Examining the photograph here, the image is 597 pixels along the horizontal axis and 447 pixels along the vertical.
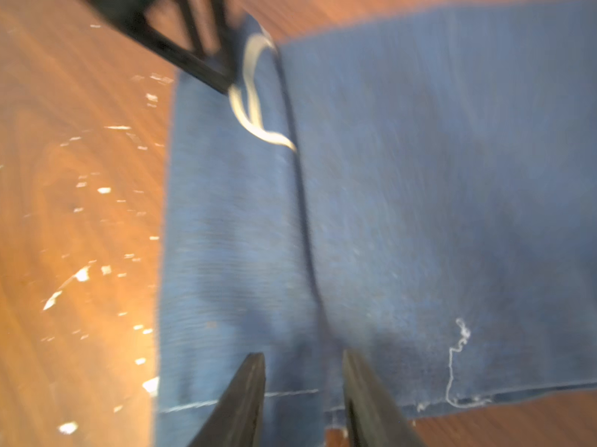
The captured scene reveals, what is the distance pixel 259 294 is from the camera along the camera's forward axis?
12.7 centimetres

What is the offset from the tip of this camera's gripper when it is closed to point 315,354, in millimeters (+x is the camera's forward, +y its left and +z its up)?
(25, -13, -7)

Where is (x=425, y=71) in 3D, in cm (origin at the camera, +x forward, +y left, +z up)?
(17.2, -8.4, 9.4)

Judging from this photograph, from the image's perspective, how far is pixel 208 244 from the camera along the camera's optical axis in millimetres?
136

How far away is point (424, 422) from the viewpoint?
117 millimetres

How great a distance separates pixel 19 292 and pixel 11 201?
0.069 meters

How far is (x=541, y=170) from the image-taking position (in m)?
0.148

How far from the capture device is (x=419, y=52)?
17.8cm

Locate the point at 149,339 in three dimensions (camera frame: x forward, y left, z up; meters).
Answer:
(0.143, 0.088, -0.064)

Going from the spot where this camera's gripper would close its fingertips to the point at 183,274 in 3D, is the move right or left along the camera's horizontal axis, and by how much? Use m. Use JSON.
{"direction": "left", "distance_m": 0.058}

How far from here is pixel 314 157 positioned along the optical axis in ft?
0.510

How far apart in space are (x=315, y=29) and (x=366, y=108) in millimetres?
98

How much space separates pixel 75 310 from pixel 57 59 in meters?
0.219

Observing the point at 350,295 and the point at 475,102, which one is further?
the point at 475,102

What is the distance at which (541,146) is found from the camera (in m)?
0.154

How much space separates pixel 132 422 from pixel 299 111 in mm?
196

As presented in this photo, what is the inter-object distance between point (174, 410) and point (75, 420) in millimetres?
69

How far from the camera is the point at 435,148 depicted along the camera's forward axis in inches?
6.03

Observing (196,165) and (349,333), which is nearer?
(349,333)

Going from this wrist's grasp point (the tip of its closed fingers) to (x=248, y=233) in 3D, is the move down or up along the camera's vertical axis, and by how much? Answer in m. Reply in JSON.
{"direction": "up", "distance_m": 0.045}

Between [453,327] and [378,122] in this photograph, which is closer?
[453,327]

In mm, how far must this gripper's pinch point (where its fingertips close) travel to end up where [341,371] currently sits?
38

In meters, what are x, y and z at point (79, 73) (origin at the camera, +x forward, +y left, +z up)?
(0.211, 0.194, 0.123)

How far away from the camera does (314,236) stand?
14.1cm

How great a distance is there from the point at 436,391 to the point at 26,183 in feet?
0.964
